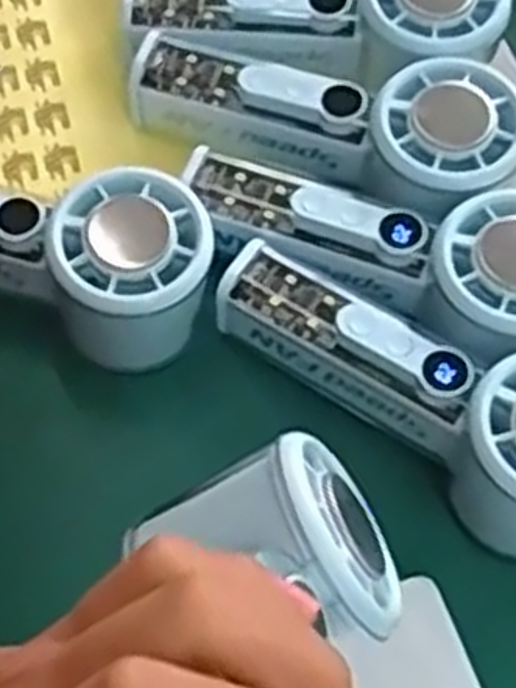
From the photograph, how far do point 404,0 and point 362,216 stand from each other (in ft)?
0.308

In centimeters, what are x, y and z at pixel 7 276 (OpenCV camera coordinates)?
(-9.2, -2.5, 40.6)

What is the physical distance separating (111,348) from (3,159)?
0.306 ft

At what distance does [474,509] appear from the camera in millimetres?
405

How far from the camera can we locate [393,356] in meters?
0.389

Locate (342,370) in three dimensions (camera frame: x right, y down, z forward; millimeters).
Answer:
(30, 9, 402)

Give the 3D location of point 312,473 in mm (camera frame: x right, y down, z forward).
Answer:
(14, 34, 299)

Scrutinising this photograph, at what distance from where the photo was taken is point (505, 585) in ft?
1.326

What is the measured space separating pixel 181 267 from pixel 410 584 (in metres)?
0.133

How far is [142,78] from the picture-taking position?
44.0 centimetres

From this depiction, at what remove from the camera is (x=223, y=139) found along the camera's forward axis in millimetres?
451

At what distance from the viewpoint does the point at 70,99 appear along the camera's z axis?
0.460m

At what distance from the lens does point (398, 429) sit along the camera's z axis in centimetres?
40.4

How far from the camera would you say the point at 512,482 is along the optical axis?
1.200ft

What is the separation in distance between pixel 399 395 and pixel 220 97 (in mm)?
139

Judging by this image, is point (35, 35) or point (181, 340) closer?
point (181, 340)

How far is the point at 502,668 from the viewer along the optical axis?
0.389 meters

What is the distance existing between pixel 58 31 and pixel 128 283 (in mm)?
154

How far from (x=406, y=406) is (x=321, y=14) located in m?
0.165

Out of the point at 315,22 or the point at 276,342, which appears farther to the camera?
the point at 315,22
